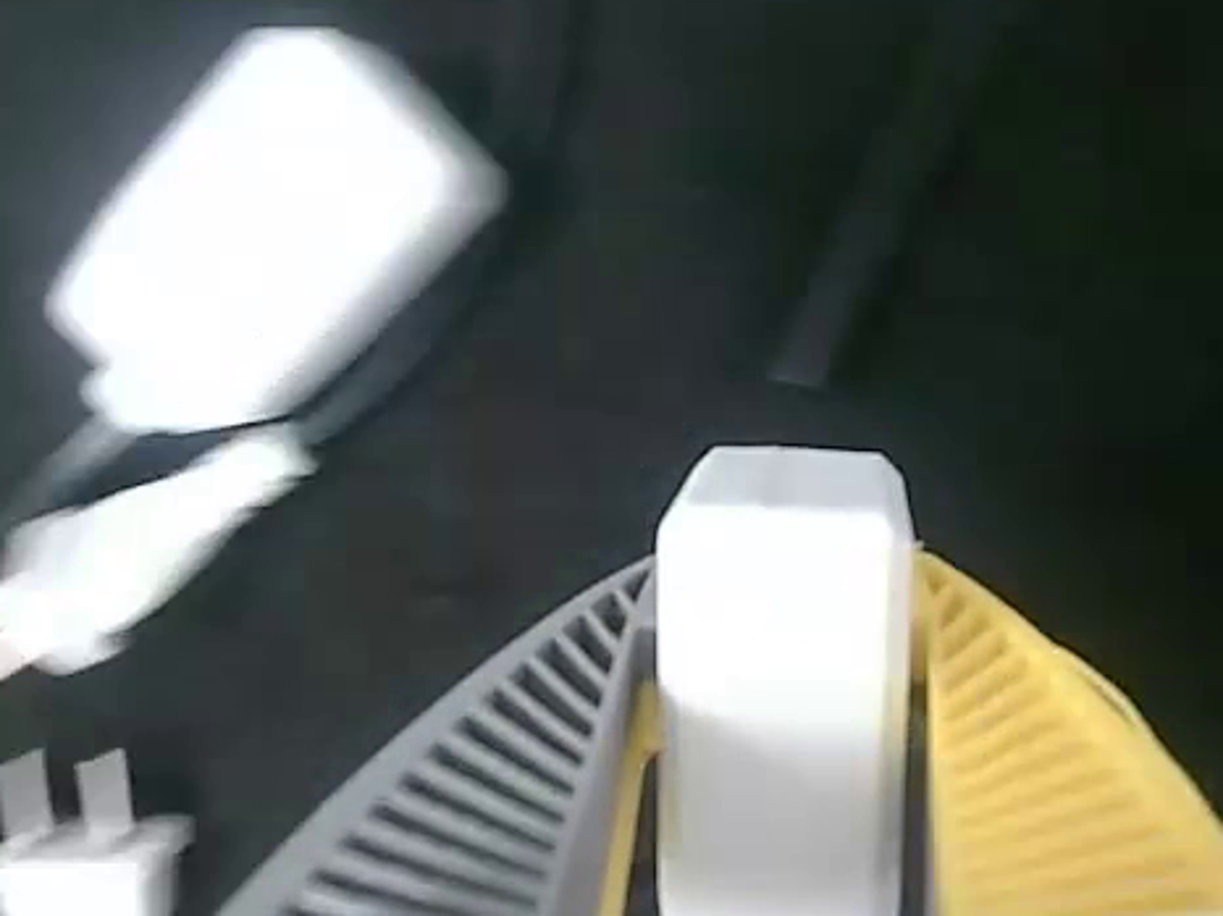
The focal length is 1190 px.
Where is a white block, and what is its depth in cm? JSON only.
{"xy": [778, 801], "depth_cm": 11.0}
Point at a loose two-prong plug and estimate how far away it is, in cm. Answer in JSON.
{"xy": [74, 898], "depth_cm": 17.2}
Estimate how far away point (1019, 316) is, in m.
0.163
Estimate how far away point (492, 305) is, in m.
0.171
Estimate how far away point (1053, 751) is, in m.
0.097
